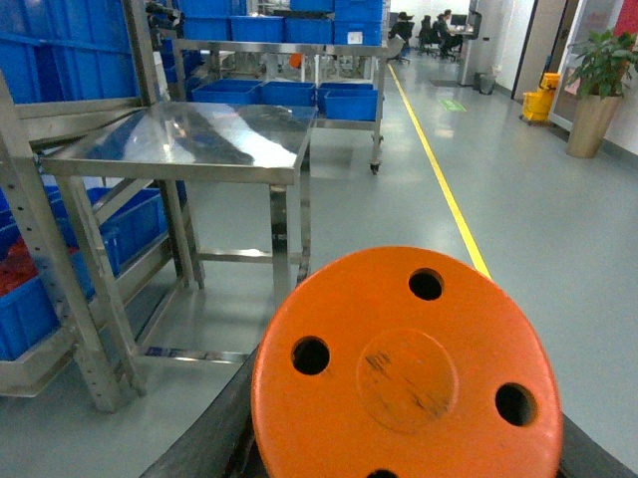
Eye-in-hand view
point x=58, y=104 further than 2000 millimeters from cam
(yes/no) -> no
Not the pixel distance, the real one: how far is point x=96, y=51 from point x=347, y=366? -> 1388 millimeters or so.
Pick the farther one: point x=523, y=386 or point x=96, y=51. -> Point x=96, y=51, it's more distant.
Kindly provide the distance between point x=50, y=288 and point x=58, y=104. -> I get 449 millimeters.
What's the camera depth reading for point x=347, y=366? -> Roughly 71 millimeters from the viewpoint.
Tell me if point x=50, y=288 is beyond 500 millimeters from the camera. (yes/no) -> yes
From where this photo was taken, how far away is point x=462, y=431? -> About 68 millimeters.
What's the depth of point x=66, y=353 in this frame? -> 1039 millimeters, roughly.
